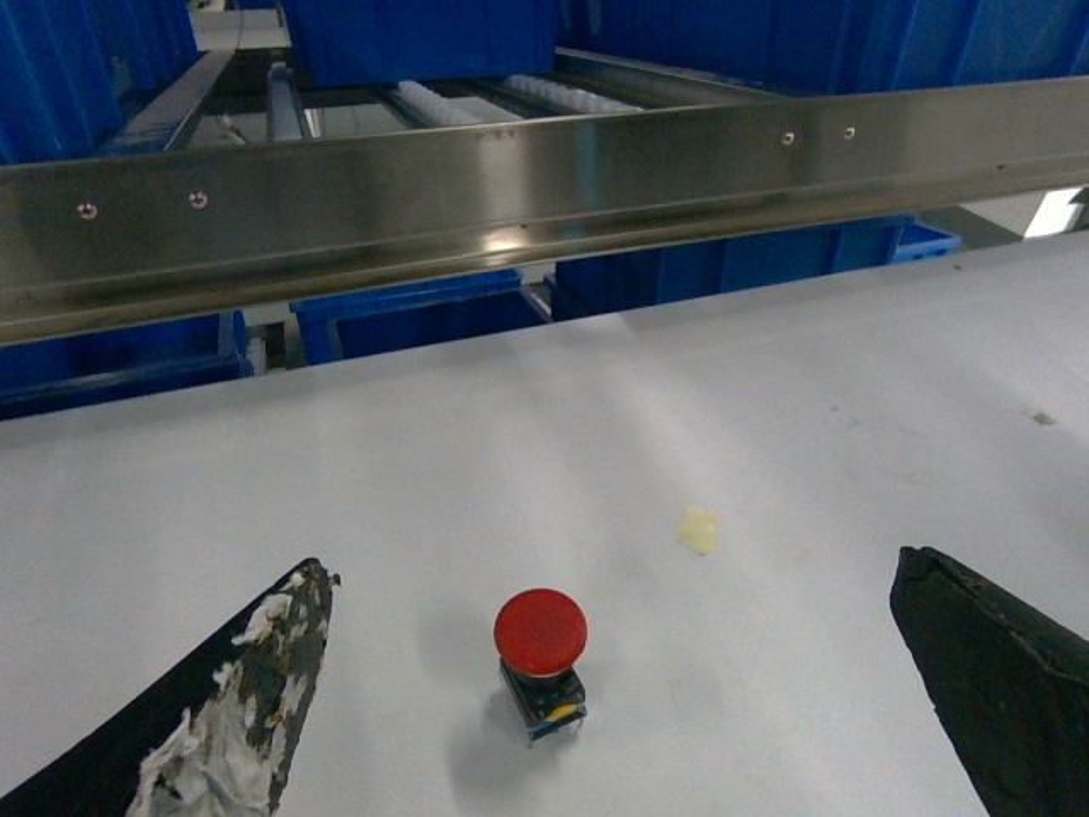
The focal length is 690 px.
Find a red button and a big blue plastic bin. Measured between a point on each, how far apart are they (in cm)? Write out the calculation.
Red button: pixel (538, 625), depth ~ 27.7 cm
Big blue plastic bin: pixel (346, 41), depth ~ 79.4 cm
Gap in the image plane ~ 57.9 cm
Depth gap = 79.4 - 27.7 = 51.7 cm
Straight-line distance = sqrt(gap in the image plane**2 + depth gap**2) = sqrt(57.9**2 + 51.7**2) = 77.6 cm
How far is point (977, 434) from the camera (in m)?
0.491
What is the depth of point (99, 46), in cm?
45.4
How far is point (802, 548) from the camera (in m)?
0.406
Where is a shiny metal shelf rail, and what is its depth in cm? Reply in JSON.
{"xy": [111, 242], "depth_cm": 38.7}
